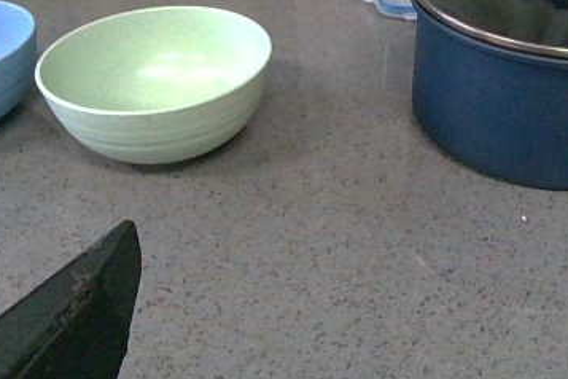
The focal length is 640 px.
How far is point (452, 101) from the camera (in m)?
0.354
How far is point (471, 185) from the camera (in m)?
0.355
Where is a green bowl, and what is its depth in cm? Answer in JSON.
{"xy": [156, 85], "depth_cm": 42.6}
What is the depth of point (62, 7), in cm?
57.7
